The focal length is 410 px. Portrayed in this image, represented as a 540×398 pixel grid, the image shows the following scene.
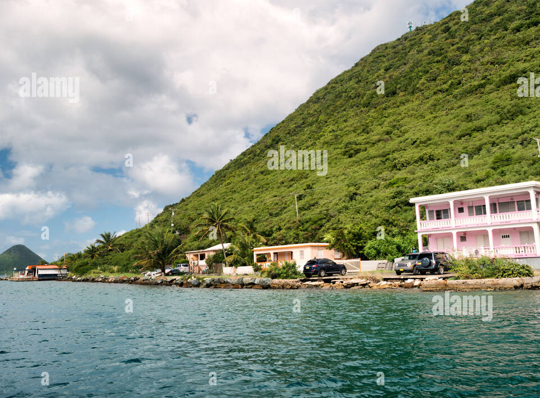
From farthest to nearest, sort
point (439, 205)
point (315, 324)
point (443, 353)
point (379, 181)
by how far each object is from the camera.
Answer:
point (379, 181)
point (439, 205)
point (315, 324)
point (443, 353)

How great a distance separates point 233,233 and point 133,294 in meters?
20.9

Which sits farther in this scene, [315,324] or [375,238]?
[375,238]

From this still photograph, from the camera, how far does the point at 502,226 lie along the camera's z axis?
116ft

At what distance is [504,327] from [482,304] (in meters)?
6.86

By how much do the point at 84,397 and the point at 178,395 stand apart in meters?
2.15

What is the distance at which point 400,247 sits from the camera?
4439cm

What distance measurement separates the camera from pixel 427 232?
135 feet

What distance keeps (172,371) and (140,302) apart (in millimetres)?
23681

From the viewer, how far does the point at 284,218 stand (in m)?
71.8

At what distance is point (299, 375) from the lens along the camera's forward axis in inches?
408

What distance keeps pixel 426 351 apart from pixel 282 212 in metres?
64.5

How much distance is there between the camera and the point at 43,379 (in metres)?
11.5

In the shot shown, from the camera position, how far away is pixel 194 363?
40.4ft

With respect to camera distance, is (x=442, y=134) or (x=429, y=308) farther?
(x=442, y=134)

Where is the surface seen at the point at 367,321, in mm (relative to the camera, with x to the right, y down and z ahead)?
(4327, 5375, 17931)

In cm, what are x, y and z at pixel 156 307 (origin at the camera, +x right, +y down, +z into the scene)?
(-781, 750, 2928)

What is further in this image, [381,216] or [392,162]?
[392,162]

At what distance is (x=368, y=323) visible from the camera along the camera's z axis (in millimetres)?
17356

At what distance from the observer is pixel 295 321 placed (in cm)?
1927

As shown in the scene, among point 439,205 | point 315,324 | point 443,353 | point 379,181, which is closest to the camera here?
point 443,353

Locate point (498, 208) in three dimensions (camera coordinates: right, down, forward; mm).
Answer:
(21887, 926, 37665)

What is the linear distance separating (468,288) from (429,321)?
43.5 feet
